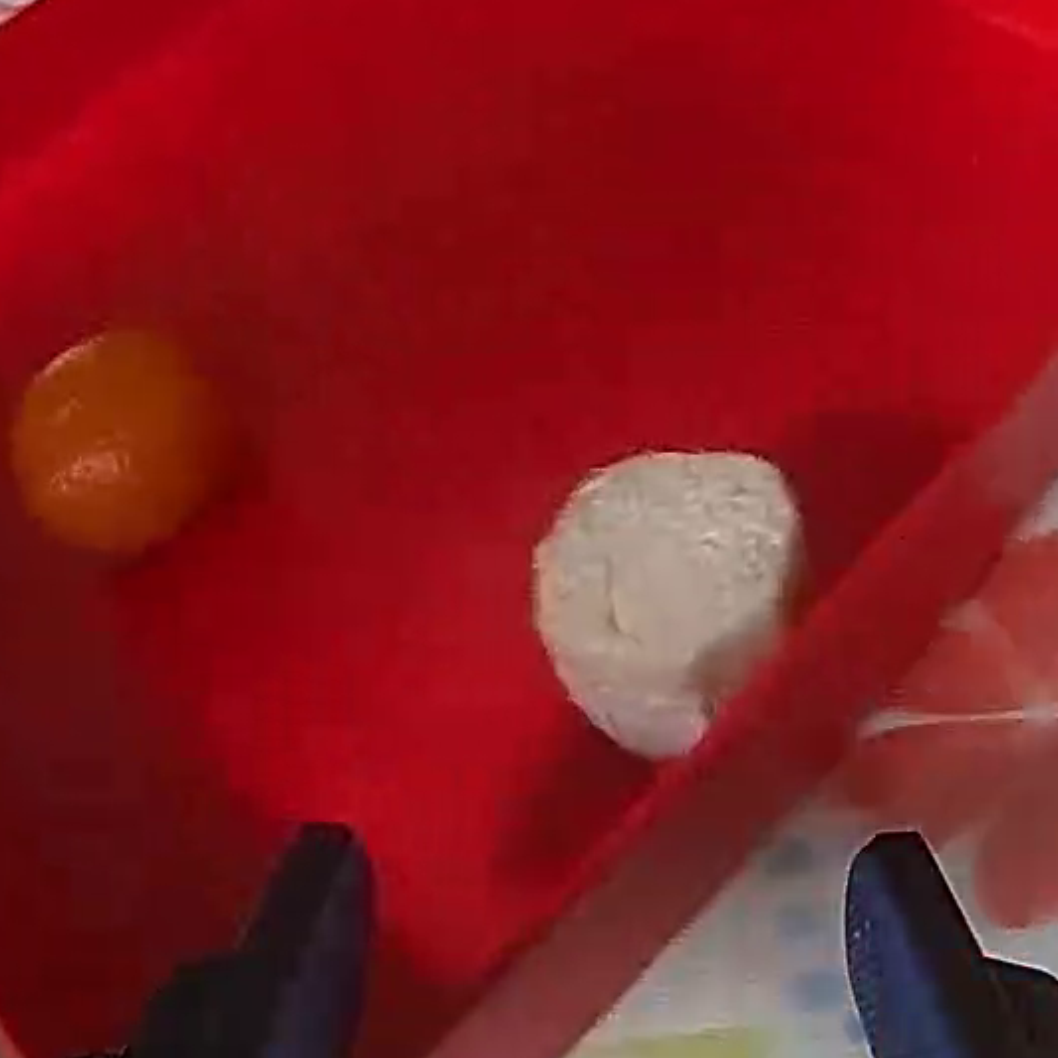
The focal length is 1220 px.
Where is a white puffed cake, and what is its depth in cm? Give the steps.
Position in the image: (663, 598)
Edge pixels: (571, 699), (759, 458)
Size in the image = sqrt((759 - 571)^2 + (699 - 458)^2) = 306 px
Physical size: about 3.4 cm
Distance = focal length * physical size / size in the image = 1220 * 3.4 / 306 = 13.6 cm
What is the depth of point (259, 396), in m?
0.195
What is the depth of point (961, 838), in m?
0.137
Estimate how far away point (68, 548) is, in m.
0.185
